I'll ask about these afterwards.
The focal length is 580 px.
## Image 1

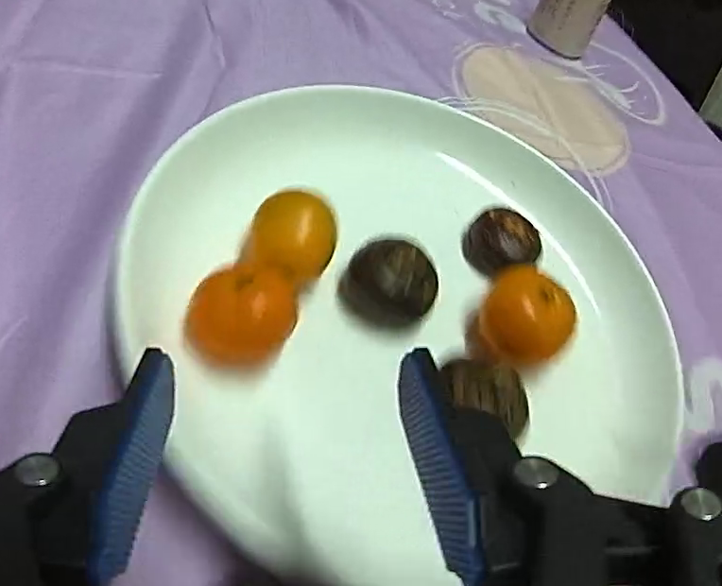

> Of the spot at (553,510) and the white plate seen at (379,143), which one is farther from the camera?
white plate seen at (379,143)
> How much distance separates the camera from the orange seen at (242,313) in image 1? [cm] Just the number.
19.4
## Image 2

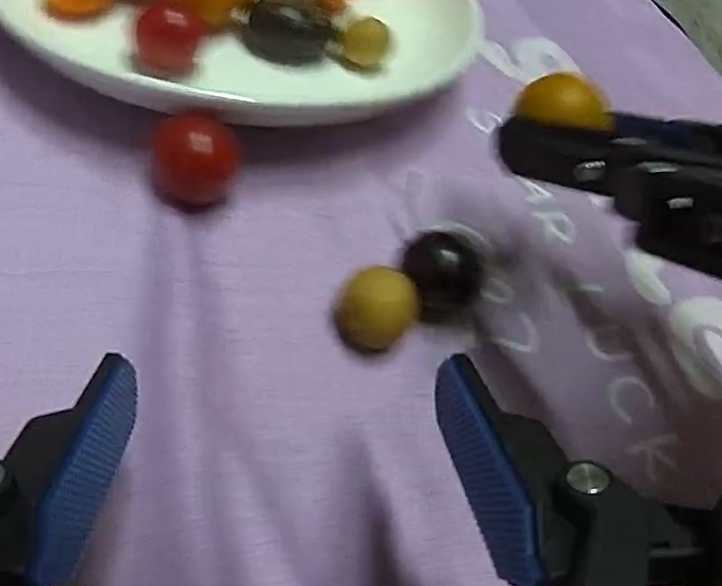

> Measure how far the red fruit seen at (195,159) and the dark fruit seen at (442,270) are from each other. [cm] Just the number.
8.7
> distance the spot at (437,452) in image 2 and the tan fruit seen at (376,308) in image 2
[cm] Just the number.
4.8
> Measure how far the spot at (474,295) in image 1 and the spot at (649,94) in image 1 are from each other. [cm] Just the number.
40.0
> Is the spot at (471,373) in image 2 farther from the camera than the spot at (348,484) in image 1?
No
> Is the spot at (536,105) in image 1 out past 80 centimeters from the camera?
No
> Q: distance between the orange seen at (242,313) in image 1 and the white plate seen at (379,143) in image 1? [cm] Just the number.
14.6
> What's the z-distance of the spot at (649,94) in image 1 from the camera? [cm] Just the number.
52.0
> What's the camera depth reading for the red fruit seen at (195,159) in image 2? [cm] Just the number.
17.6
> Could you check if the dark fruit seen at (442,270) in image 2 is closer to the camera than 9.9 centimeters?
No
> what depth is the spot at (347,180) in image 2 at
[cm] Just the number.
22.3
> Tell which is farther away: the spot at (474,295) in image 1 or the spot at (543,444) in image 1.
spot at (474,295) in image 1
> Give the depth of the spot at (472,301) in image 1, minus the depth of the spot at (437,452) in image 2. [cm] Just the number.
9.9
